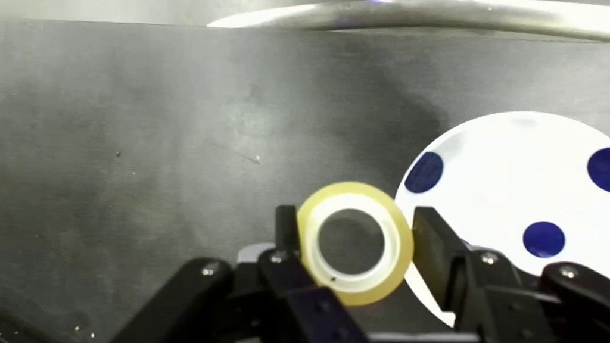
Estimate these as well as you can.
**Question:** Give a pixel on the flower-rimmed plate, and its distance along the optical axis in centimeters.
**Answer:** can't see any flower-rimmed plate

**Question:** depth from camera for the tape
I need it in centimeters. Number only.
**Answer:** 16.5

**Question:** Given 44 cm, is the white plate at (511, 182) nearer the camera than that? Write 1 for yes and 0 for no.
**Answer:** 1

